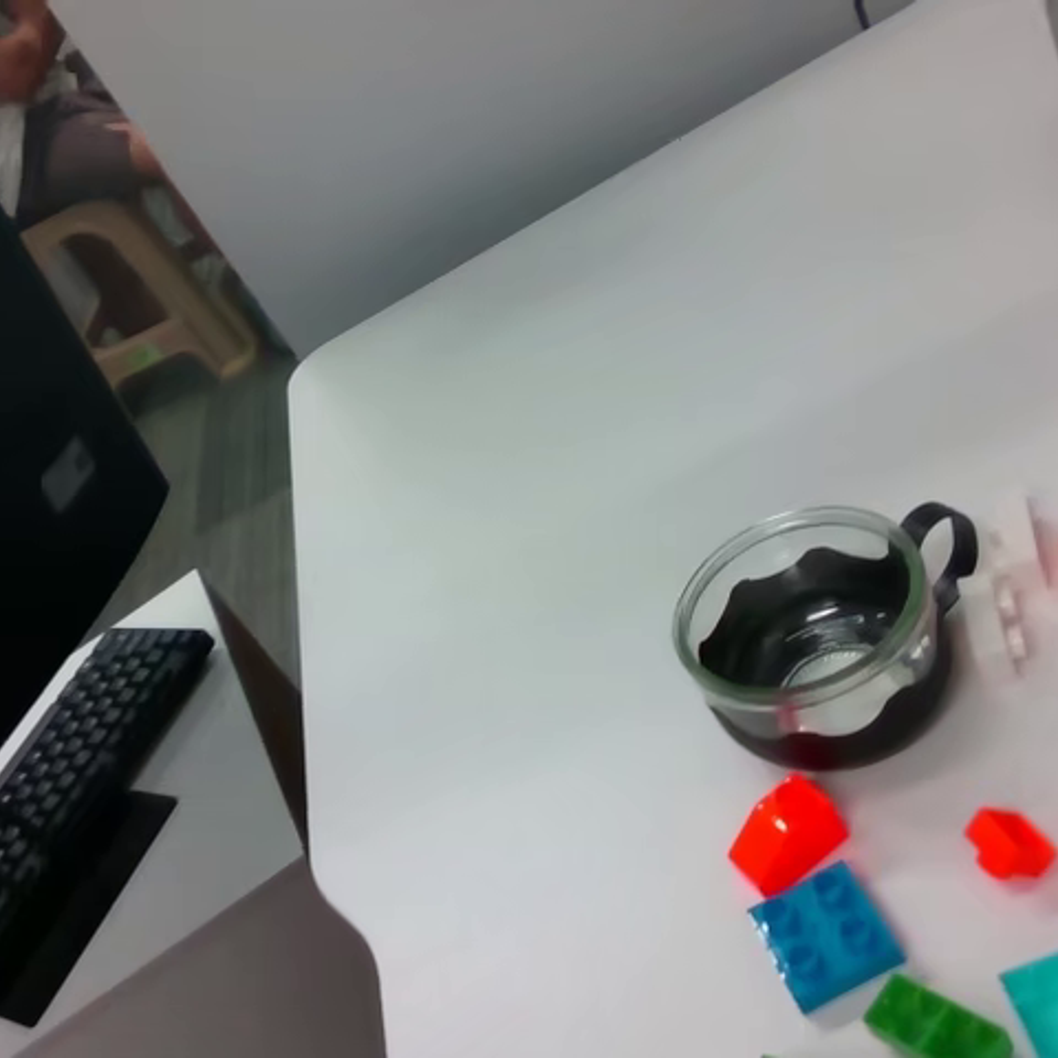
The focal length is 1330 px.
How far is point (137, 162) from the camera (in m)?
2.329
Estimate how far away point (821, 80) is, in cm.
69.5
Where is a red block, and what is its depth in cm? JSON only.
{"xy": [796, 825], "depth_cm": 38.2}
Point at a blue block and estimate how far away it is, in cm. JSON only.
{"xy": [829, 942], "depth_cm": 35.9}
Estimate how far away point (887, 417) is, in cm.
49.7
